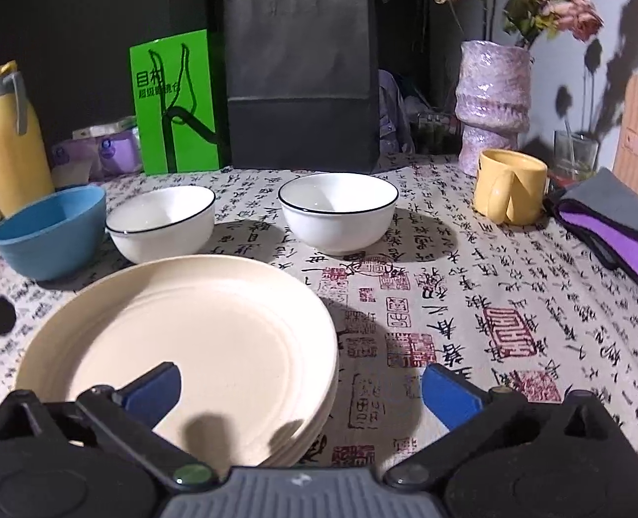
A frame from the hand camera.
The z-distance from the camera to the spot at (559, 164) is 55 cm.
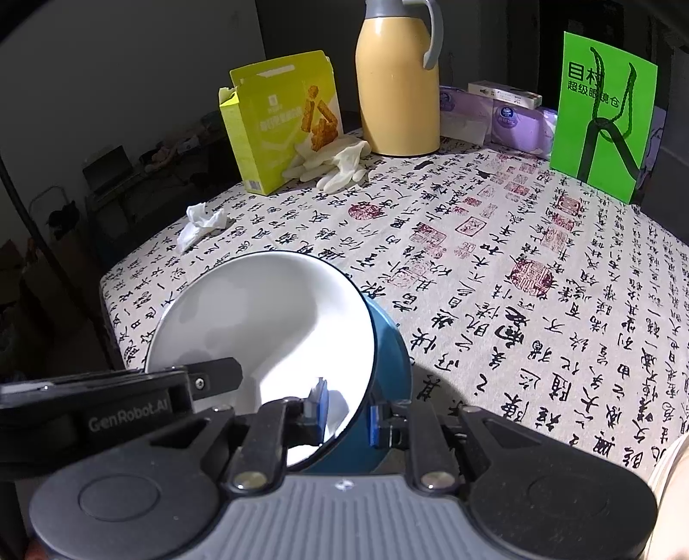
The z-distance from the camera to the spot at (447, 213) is 37 cm.
